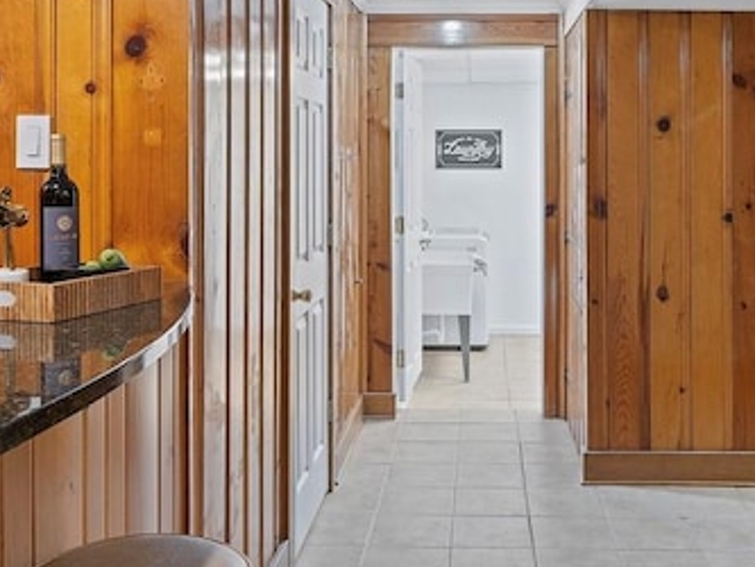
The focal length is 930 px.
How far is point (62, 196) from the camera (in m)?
1.699
